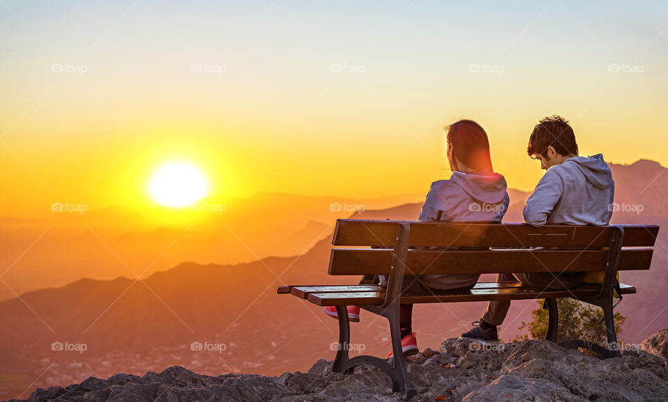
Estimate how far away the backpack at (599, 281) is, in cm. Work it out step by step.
Edges: (584, 276), (622, 297)
True span ≈ 32.2 cm
Span in pixels = √((622 - 584)² + (297 - 276)²) = 43 px
Focal length ≈ 580 px
Distance from the camera = focal length × true span / span in pixels = 580 × 32.2 / 43 = 434.3 cm
